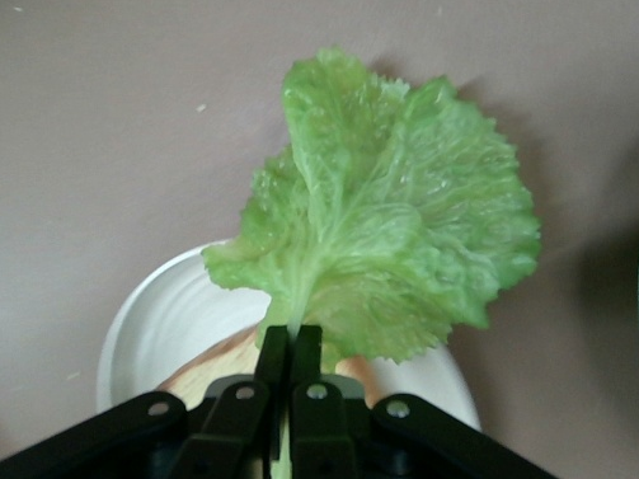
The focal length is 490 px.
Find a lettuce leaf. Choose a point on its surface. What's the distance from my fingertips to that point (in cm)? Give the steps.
Where the fingertips would meet: pixel (295, 356), depth ≈ 16.4 cm
Lettuce leaf: pixel (391, 222), depth ≈ 16.8 cm
Ahead = object depth - fingertip depth = 16.8 - 16.4 = 0.4 cm
Right of the fingertips ≈ 3.2 cm
Down from the fingertips ≈ -4.4 cm
Total distance = √(ahead² + right² + down²) = √(0.4² + 3.2² + (-4.4)²) = 5.5 cm
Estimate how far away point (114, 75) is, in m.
0.276
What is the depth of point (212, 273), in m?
0.182
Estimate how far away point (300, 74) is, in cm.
18.2
